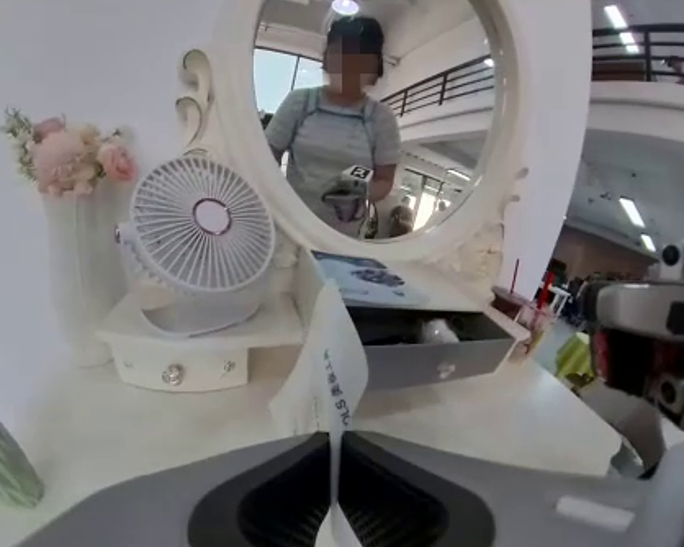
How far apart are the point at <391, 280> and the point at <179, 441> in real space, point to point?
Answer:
31.8 centimeters.
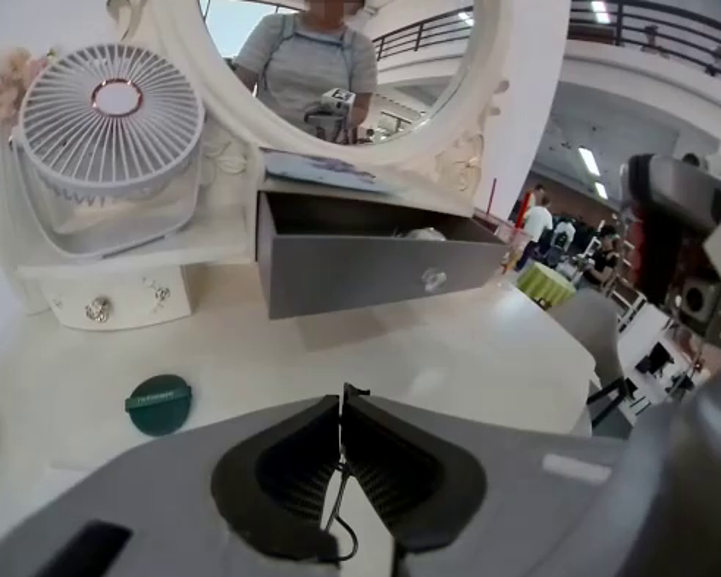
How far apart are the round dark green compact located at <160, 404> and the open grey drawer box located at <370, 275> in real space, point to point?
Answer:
19.2 centimeters.
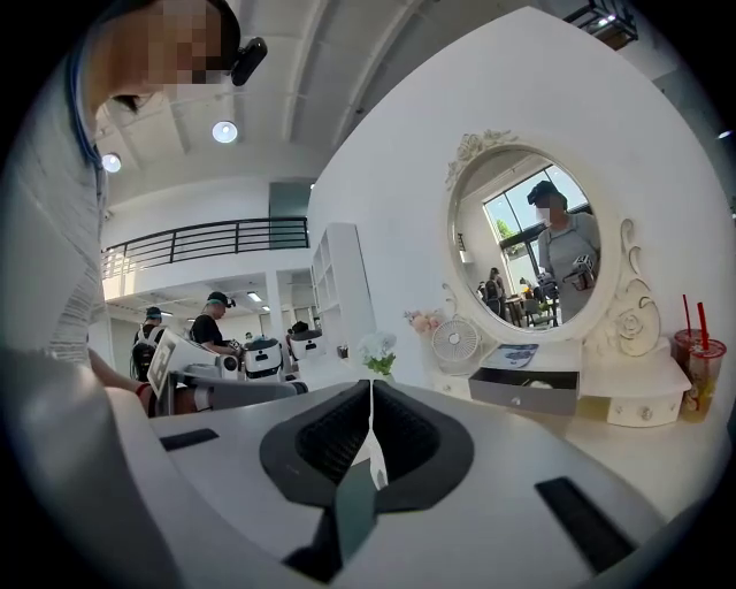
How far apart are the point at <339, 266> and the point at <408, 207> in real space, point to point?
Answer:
69.4 centimeters.
